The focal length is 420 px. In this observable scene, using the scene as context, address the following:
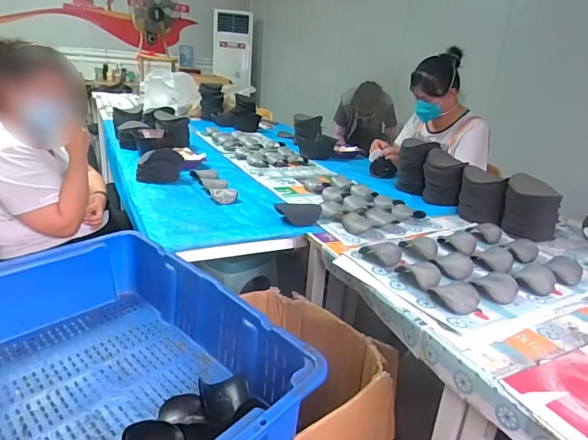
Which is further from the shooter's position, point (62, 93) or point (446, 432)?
point (62, 93)

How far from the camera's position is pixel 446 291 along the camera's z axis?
873 millimetres

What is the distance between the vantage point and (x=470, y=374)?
72.4cm

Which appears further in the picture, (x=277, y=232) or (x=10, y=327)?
(x=277, y=232)

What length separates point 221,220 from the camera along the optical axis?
4.173 feet

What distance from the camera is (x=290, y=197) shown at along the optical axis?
157.6 cm

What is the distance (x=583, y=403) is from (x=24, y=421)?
92.0cm

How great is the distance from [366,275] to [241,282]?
88.6 centimetres

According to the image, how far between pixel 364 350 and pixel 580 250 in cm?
88.3

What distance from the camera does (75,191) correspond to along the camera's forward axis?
4.175 ft

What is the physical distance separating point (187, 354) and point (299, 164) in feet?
4.443

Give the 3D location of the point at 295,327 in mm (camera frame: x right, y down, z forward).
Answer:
(3, 309, 1210)

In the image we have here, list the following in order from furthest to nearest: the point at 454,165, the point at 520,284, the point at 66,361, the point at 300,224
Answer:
the point at 454,165
the point at 300,224
the point at 520,284
the point at 66,361

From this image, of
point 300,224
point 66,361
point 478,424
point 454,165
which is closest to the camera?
point 478,424

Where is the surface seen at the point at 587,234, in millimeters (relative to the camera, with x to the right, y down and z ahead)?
(1054, 54, 1497)

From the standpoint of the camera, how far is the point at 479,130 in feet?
6.394

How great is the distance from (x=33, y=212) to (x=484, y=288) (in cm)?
124.0

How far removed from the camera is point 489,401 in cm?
69.5

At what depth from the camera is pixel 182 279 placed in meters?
0.958

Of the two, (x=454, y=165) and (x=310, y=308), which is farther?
(x=454, y=165)

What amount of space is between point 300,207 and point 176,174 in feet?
1.983

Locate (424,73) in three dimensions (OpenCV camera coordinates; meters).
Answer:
(0.624, -0.697, 1.981)

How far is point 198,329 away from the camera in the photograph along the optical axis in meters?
0.941
